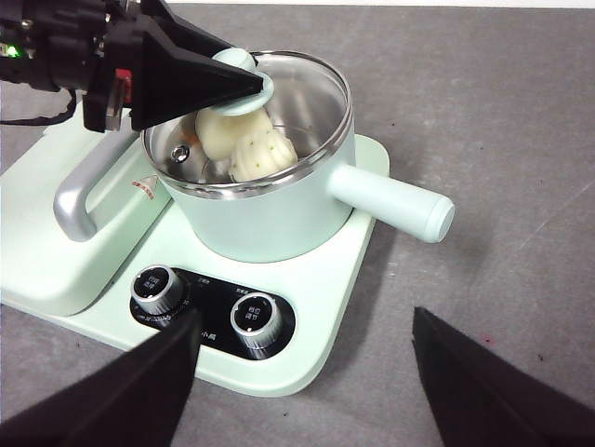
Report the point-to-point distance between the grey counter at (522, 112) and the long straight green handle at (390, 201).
roughly 30.3 centimetres
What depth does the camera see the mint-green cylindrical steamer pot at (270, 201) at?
roughly 28.3 centimetres
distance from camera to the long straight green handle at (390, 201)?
roughly 27.8 centimetres
